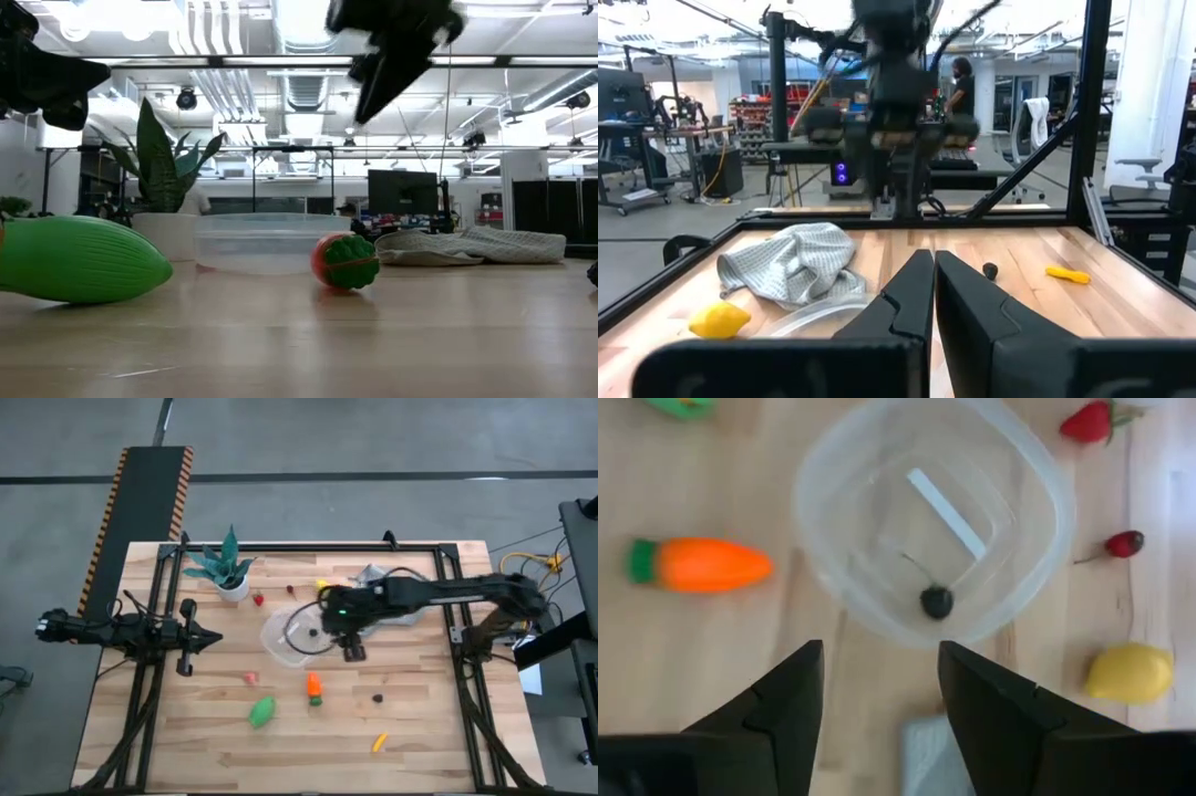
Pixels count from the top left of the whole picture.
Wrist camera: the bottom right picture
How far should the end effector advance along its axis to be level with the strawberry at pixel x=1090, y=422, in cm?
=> 22.3 centimetres ahead.
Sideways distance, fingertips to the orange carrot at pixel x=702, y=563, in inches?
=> Approximately 4.3 inches to the left.
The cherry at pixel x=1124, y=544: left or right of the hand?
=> The answer is right.
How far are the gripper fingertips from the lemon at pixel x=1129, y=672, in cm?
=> Around 24.2 centimetres, I'd say.
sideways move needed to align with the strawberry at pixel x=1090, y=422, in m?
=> My estimate is 0.177 metres to the right.
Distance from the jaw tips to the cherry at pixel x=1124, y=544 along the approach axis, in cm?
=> The cherry at pixel x=1124, y=544 is 18.4 centimetres ahead.
